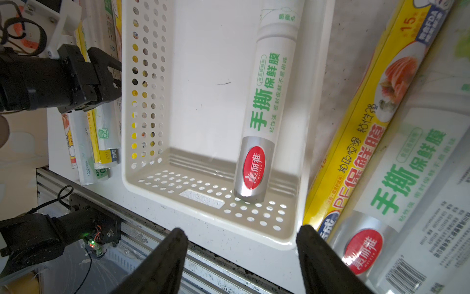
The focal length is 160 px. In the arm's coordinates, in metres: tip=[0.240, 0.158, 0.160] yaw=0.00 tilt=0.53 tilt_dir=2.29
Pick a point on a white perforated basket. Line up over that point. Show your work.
White perforated basket: at (188, 42)
Going straight down, the gripper lands at: (275, 175)
Offset right in the image: about -0.145 m
Offset up in the image: about 0.197 m
Image right, in the arm's axes = (cos(yaw), sin(yaw)) = (cos(0.00), sin(0.00)) = (1.000, 0.000)
Image up, in the arm's axes = (-sin(yaw), cos(yaw)) = (0.000, 1.000)
Move = offset right * image right + offset up * image up = -0.145 * (1.000, 0.000) + 0.197 * (0.000, 1.000) = (-0.145, 0.197) m
Target = tip + move = (0.240, 0.158) + (-0.145, 0.197) = (0.095, 0.355) m
Distance to move = sqrt((-0.145)^2 + 0.197^2) = 0.245 m
Lined up to begin with (within 0.02 m)? 0.245 >= 0.02, so no
